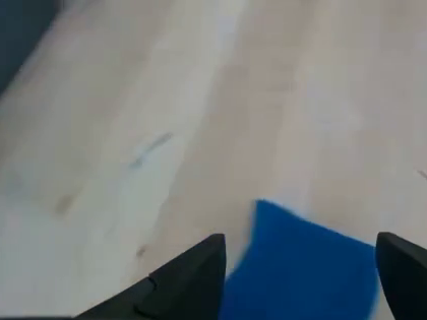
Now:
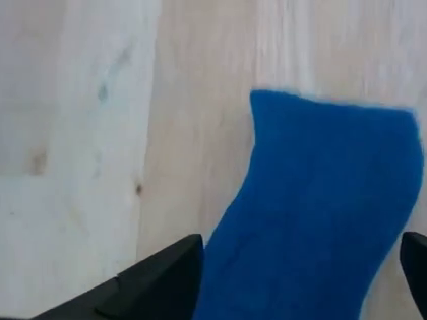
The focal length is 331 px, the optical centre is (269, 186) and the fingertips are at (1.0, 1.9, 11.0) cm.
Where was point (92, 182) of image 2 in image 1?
[103, 237]
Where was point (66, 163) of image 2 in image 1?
[87, 214]
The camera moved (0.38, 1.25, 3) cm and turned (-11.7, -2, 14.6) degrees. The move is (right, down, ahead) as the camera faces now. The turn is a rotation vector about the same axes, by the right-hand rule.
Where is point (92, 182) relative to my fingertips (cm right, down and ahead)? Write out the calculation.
Match in image 1: (103, 237)
Lens distortion: small
With the camera's turn undone = (103, 237) rotated by (11.7, 2, -14.6) degrees = (130, 207)
Disparity in x = 130 - 92 = 38 px
Pixels from centre = 130 - 269 = -139 px
Depth = (focal length × move right - pixels from centre × move ahead) / disparity = (331 × 0.38 - (-139) × 3) / 38 = (125.78 - (-417)) / 38 = 542.78 / 38 = 14.3 cm
Right of the camera = (x - centre x) × depth / focal length = (92 - 269) × 14.3 / 331 = -7.6 cm
Down from the camera = (y - centre y) × depth / focal length = (182 - 186) × 14.3 / 331 = -0.2 cm
From the fingertips = (right, down, depth) - fingertips = (-7.6, -0.2, 14.3) - (1.0, 1.9, 11.0) = (-8.6, -2.1, 3.3) cm
Between the fingers? no
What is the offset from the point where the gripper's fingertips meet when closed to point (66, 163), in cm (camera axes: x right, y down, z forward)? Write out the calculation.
Match in image 1: (87, 214)
Lens distortion: small
With the camera's turn undone = (87, 214) rotated by (11.7, 2, -14.6) degrees = (107, 189)
Disparity in x = 107 - 66 = 41 px
Pixels from centre = 107 - 269 = -162 px
Depth = (focal length × move right - pixels from centre × move ahead) / disparity = (331 × 0.38 - (-162) × 3) / 41 = (125.78 - (-486)) / 41 = 611.78 / 41 = 14.9 cm
Right of the camera = (x - centre x) × depth / focal length = (66 - 269) × 14.9 / 331 = -9.1 cm
Down from the camera = (y - centre y) × depth / focal length = (163 - 186) × 14.9 / 331 = -1.0 cm
From the fingertips = (right, down, depth) - fingertips = (-9.1, -1.0, 14.9) - (1.0, 1.9, 11.0) = (-10.1, -2.9, 3.9) cm
Between the fingers? no
